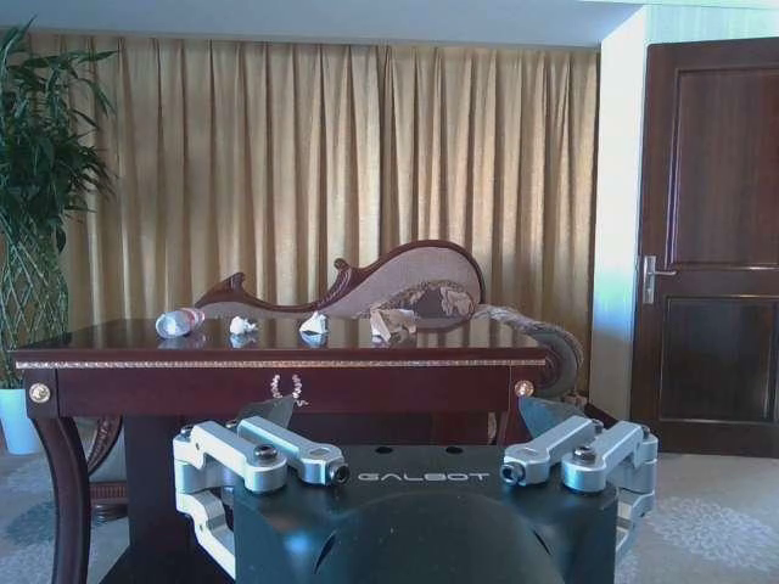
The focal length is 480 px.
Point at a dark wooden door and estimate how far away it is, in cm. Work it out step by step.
Location: (712, 243)
Edge pixels: (704, 43), (704, 453)
Span in pixels = 453 - 43 = 410 px
Actual span ≈ 198.9 cm
Distance from the camera = focal length * actual span / span in pixels = 480 * 198.9 / 410 = 232.9 cm
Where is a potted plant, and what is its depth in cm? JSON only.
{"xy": [37, 196], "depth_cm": 233.5}
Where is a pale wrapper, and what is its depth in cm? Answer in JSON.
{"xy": [390, 324], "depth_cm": 122.6}
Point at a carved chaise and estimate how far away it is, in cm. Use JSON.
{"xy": [402, 284], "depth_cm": 260.3}
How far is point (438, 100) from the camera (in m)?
3.18
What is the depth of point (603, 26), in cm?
262.5
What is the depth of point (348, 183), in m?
3.14
